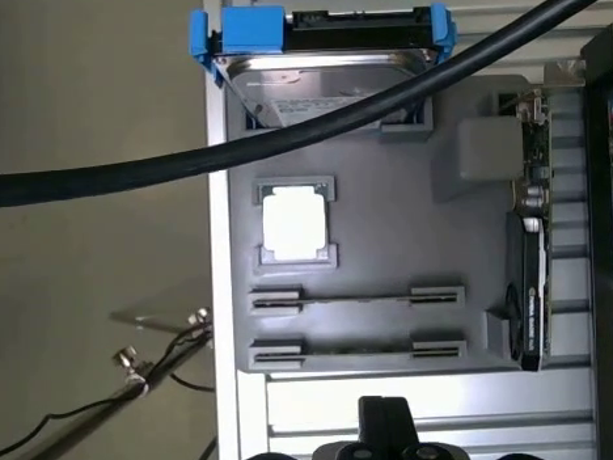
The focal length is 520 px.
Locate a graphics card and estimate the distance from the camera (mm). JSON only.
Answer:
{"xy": [531, 252], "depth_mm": 281}

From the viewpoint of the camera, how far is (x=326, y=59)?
223 millimetres

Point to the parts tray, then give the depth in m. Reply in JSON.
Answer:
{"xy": [372, 214], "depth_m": 0.365}

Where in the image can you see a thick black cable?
[318, 121]

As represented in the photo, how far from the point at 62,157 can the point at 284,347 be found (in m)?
1.166

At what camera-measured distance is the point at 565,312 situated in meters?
0.359

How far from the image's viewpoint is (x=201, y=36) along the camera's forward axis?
0.215m

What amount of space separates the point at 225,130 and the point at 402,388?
0.750 ft

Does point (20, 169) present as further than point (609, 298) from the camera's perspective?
Yes

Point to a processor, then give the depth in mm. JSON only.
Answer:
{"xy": [291, 222], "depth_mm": 357}

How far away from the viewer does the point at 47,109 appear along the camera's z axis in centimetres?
132.6

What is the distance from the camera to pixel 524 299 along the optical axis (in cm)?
28.5

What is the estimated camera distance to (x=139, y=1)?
4.271 ft

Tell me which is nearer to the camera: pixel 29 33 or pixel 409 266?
pixel 409 266

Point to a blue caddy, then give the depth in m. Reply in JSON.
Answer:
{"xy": [318, 63], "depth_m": 0.224}

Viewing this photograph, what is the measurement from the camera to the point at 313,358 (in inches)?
14.35

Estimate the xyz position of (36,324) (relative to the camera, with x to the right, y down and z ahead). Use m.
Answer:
(-0.665, 0.232, 1.316)

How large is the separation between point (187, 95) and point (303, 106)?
3.510ft

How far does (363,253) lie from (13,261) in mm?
1232

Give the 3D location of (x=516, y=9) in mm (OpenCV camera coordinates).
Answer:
(155, -163, 366)

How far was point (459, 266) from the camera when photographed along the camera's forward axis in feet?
1.172

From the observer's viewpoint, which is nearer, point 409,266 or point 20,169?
point 409,266
